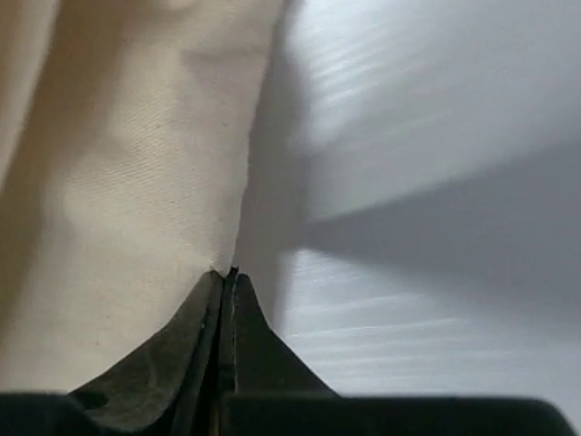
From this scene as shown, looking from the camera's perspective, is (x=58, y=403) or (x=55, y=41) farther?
(x=55, y=41)

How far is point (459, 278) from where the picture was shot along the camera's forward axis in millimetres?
139

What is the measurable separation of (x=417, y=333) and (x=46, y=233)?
0.353 ft

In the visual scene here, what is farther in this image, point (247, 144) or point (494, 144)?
point (247, 144)

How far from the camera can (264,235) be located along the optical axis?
0.16 metres

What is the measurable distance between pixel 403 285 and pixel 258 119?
0.168 ft

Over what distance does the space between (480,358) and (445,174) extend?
0.05 meters

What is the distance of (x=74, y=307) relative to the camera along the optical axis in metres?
0.18

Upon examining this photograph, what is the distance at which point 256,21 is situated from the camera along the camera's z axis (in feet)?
0.43

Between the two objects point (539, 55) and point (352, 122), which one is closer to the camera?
point (539, 55)

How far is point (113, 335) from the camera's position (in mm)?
184

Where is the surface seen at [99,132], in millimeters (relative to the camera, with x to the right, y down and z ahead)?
(-50, -22, 157)

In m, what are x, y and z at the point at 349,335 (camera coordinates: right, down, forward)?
(0.015, 0.030, 0.159)

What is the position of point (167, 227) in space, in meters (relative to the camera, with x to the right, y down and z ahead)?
(-0.033, 0.002, 0.161)

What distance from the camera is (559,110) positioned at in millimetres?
115

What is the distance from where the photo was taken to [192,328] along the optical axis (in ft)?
0.35

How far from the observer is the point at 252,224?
6.14 inches

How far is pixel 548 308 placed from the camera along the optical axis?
0.13 metres

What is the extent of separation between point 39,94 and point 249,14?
2.55 inches

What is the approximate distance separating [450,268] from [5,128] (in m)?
0.12

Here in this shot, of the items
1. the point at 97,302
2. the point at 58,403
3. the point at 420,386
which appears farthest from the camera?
the point at 97,302

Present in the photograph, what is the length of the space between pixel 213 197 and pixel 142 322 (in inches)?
1.92

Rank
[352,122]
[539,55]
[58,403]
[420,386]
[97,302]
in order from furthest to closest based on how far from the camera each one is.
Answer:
[97,302] > [420,386] > [352,122] > [539,55] > [58,403]
